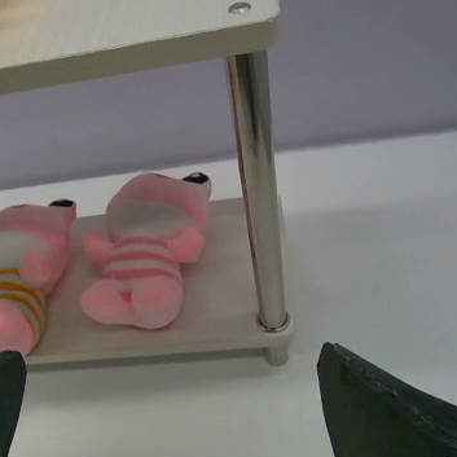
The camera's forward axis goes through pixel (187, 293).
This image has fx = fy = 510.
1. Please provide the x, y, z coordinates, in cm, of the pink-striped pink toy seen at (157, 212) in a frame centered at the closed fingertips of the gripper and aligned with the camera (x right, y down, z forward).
-2.3, -9.5, 33.6
